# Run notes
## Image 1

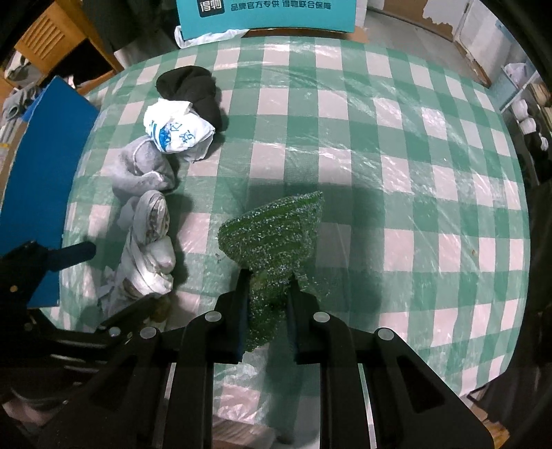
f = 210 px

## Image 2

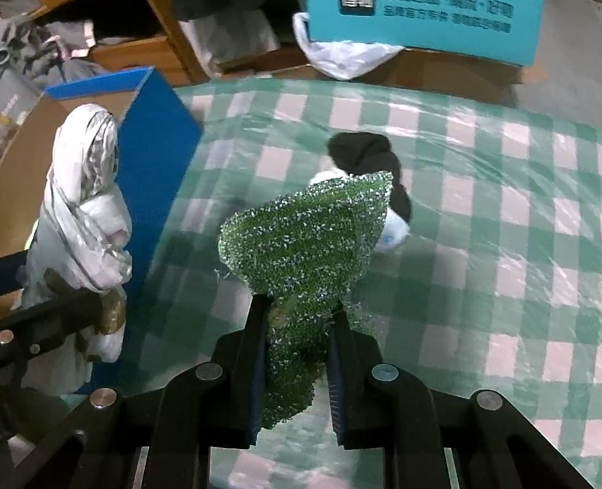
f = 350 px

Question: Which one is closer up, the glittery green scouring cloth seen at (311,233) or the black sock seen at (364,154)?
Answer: The glittery green scouring cloth.

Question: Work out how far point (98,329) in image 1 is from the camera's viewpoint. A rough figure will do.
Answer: 8 cm.

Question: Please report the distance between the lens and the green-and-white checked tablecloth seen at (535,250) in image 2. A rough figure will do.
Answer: 27 cm.

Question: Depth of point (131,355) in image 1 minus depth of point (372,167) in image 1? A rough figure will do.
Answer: -12 cm.

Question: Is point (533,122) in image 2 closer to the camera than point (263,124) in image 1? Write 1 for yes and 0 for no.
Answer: 0

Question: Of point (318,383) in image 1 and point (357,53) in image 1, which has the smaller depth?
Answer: Point (318,383) in image 1.

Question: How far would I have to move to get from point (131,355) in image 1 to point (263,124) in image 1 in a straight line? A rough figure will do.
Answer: 20 cm.

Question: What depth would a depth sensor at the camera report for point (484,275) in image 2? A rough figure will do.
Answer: 27 cm.

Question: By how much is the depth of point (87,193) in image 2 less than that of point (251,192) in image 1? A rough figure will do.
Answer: 5 cm.

